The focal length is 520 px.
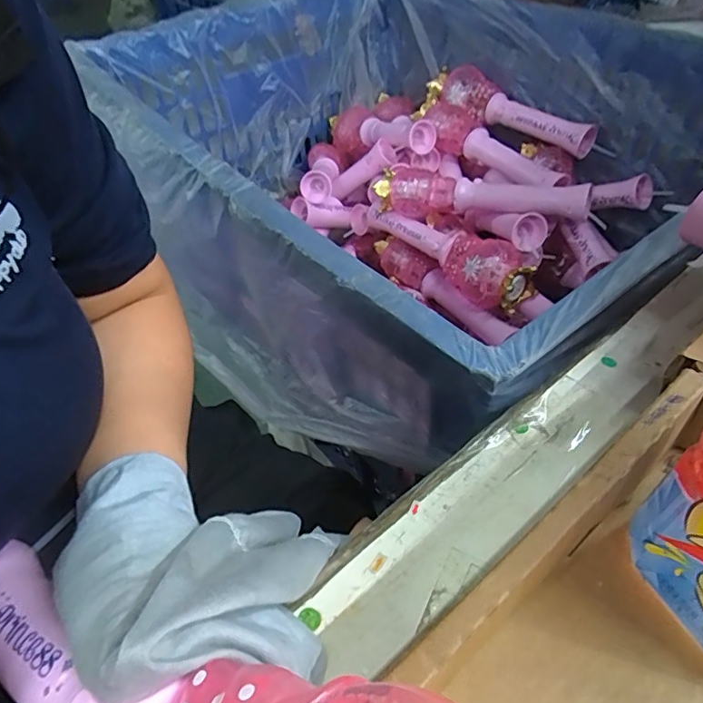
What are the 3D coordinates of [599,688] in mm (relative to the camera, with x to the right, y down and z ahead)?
(105, 144, 214)

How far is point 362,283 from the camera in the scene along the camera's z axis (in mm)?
372

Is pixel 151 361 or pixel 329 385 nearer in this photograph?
pixel 151 361

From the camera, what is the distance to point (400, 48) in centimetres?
99.2

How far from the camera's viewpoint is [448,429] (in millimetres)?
384

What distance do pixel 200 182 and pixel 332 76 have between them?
0.638 metres

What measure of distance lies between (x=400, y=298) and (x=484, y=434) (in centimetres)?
11.0

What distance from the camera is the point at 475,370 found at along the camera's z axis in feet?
1.033

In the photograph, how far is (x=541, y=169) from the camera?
76.6cm

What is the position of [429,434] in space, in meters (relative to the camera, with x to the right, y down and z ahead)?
(0.062, 0.066, 0.413)

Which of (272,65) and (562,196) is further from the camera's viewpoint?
(272,65)

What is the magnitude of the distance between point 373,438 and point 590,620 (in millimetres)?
262

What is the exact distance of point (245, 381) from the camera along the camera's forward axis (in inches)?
25.07

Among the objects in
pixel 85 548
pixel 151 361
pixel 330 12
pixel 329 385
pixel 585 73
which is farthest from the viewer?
pixel 330 12

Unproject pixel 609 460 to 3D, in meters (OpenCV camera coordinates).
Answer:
(0.115, 0.049, 0.227)

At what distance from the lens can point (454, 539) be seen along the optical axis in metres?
0.267

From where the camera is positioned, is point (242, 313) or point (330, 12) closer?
point (242, 313)

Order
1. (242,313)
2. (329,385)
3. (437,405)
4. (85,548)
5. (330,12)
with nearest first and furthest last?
(85,548) → (437,405) → (329,385) → (242,313) → (330,12)

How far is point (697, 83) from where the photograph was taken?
0.625 metres

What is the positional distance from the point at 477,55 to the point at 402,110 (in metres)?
0.188

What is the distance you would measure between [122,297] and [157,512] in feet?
0.532

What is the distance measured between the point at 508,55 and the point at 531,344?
2.249 feet

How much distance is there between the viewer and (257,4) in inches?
34.49
